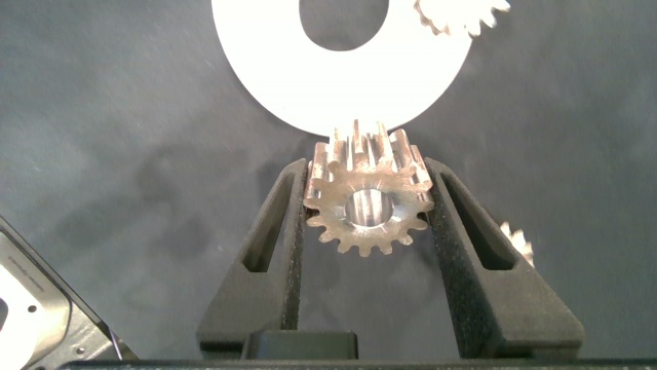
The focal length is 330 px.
Query: What is the distance between the camera and the spot at (485,127)?
Result: 194mm
Query: Find the real distance, not the image one, between the spot at (99,274) and the silver gear near (366,206). (Use 'NOT_FOUND' if it's out of view.)
Result: 226mm
Query: what's the real distance the spot at (32,243) to the spot at (544,248)
Result: 346mm
